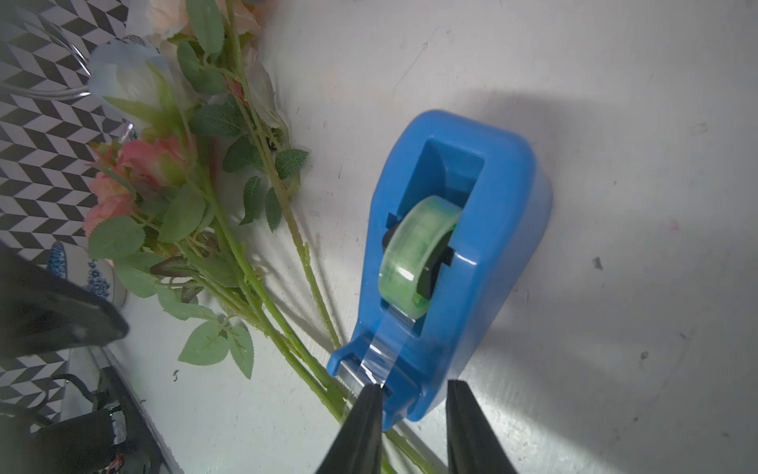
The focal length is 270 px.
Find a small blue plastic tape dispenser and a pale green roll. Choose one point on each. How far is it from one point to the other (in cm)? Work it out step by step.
Small blue plastic tape dispenser: pixel (409, 334), depth ≈ 9.7 cm
Pale green roll: pixel (432, 218), depth ≈ 8.7 cm
Offset across the image ≈ 4.0 cm
Depth offset = 9.7 - 8.7 = 1.0 cm
Total distance = √(offset across the image² + depth offset²) = √(4.0² + 1.0²) = 4.1 cm
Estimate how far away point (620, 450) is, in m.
0.09
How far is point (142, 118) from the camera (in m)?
0.19
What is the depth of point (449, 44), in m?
0.14
